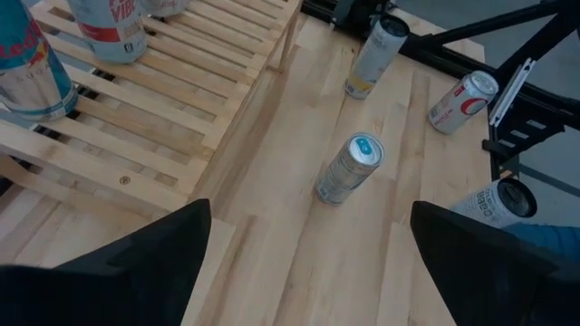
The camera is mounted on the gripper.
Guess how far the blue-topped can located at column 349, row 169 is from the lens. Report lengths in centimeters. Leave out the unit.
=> 38.1
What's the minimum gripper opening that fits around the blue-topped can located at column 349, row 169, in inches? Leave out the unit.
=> 2.0
